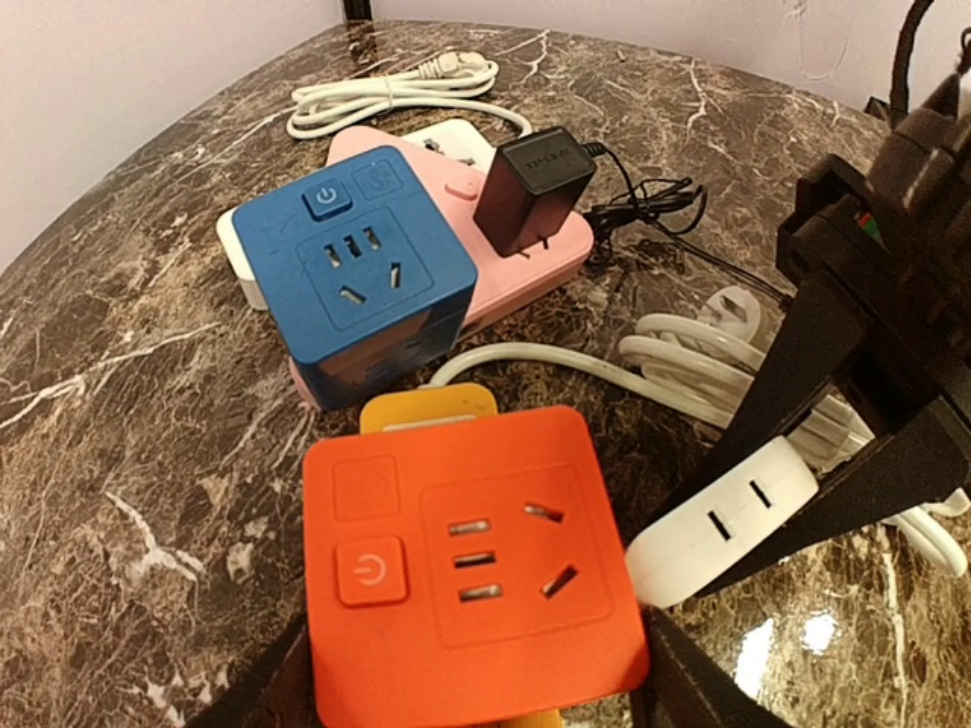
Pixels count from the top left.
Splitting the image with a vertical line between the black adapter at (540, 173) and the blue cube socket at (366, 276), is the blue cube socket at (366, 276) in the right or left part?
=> left
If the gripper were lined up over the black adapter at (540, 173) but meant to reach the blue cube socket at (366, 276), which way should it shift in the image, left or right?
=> left
